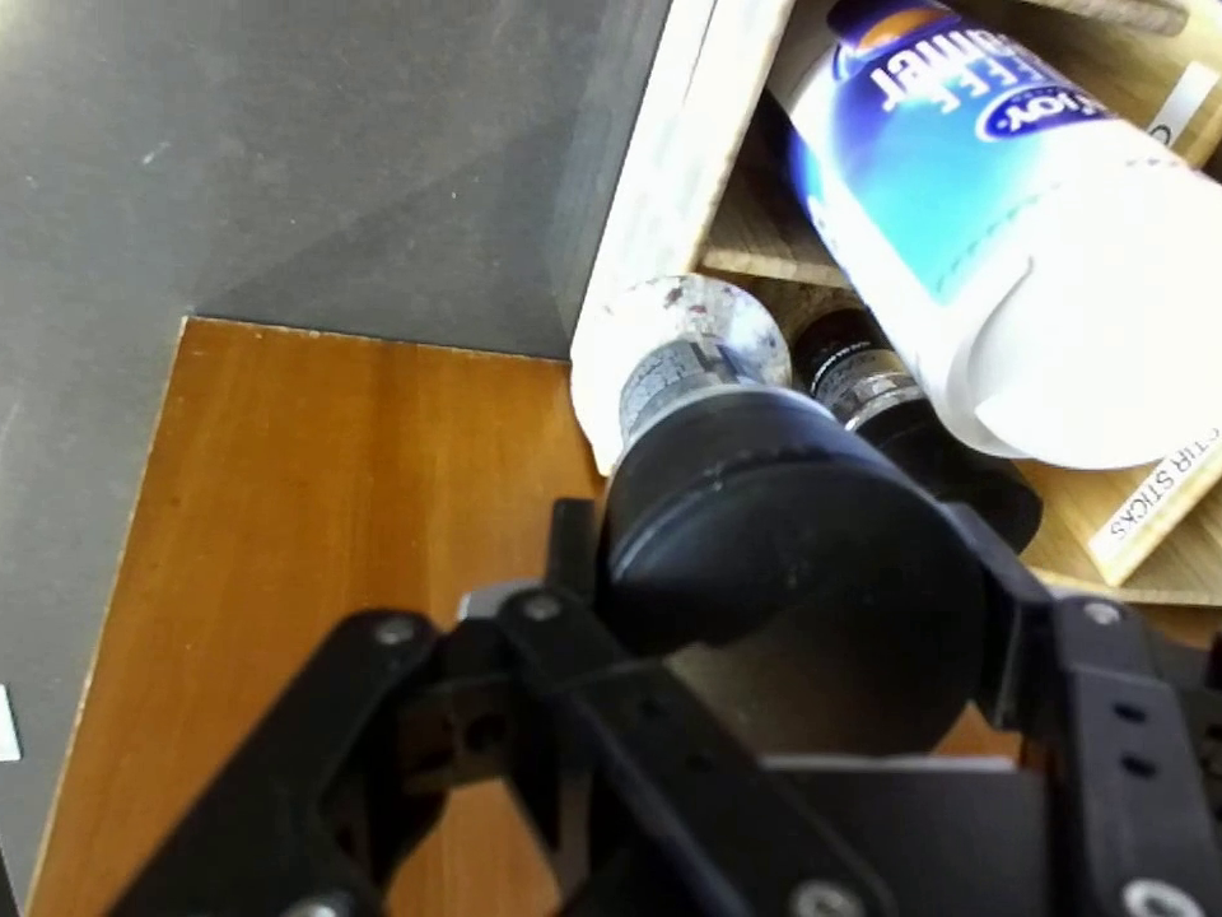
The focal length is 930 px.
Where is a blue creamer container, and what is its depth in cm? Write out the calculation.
Pixel: (1049, 259)
Edges: (906, 360), (1091, 98)
Size in the image = sqrt((1091 - 906)^2 + (360 - 98)^2) = 321 px
Real size ≈ 7.5 cm
Distance = focal length * real size / size in the image = 930 * 7.5 / 321 = 21.7 cm
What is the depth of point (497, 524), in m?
0.345
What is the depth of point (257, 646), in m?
0.278
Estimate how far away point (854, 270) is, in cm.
26.1
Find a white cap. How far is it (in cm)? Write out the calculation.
Pixel: (1106, 364)
Edges: (1089, 185), (1097, 468)
Size in the image = sqrt((1097 - 1089)^2 + (468 - 185)^2) = 283 px
Real size ≈ 6.3 cm
Distance = focal length * real size / size in the image = 930 * 6.3 / 283 = 20.7 cm
